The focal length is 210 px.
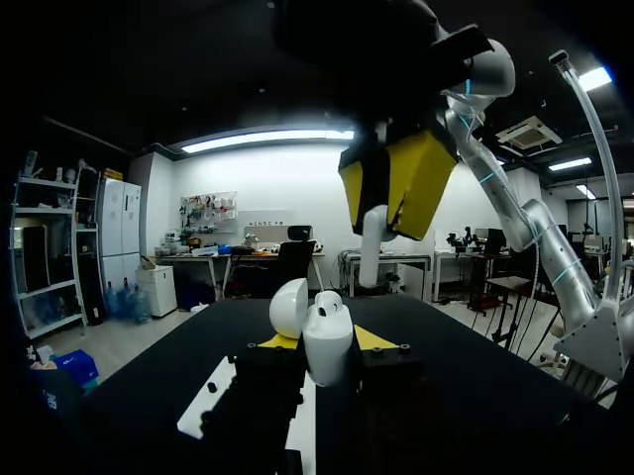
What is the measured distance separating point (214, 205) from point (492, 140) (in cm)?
546.7

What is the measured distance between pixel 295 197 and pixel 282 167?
54.6 cm

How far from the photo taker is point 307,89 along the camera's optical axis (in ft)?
8.025

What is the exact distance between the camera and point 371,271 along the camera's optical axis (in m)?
0.084

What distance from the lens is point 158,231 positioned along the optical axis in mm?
2653

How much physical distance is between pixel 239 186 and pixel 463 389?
347.5 centimetres

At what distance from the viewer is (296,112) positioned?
2.764 m

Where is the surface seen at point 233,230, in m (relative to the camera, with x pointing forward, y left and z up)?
(3.015, 1.538, 0.301)

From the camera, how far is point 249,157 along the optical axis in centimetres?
301.5

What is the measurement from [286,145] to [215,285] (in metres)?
2.397

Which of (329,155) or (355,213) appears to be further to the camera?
(329,155)

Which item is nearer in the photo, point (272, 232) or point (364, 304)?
point (364, 304)

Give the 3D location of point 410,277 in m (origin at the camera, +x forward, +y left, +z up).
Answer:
(3.173, -1.267, -0.455)

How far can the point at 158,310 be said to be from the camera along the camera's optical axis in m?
1.842

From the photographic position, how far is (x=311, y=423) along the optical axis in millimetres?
171

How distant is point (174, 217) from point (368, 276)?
13.280 feet

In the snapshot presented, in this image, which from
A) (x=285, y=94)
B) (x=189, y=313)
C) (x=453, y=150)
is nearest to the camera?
(x=453, y=150)

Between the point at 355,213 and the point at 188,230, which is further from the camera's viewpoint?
the point at 188,230

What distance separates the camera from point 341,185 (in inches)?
122.91

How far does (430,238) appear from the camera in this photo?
2694mm

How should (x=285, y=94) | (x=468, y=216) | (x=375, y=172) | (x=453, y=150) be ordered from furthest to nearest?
1. (x=468, y=216)
2. (x=285, y=94)
3. (x=375, y=172)
4. (x=453, y=150)

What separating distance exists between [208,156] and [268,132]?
4.523 feet

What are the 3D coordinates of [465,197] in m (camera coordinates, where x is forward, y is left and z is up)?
(3.223, -2.473, 0.962)
